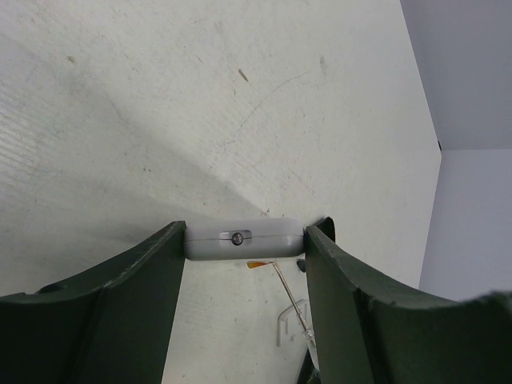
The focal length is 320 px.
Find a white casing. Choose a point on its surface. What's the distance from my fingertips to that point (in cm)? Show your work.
Where the fingertips would meet: pixel (243, 231), depth ≈ 14.9 cm
White casing: pixel (269, 238), depth ≈ 13.2 cm
Ahead = object depth - fingertip depth = 13.2 - 14.9 = -1.7 cm
Right of the fingertips ≈ 1.1 cm
Down from the fingertips ≈ 0.1 cm
Distance = √(ahead² + right² + down²) = √((-1.7)² + 1.1² + 0.1²) = 2.0 cm
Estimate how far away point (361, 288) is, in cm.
7.6
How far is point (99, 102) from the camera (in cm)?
16.1
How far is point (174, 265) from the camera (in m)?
0.127
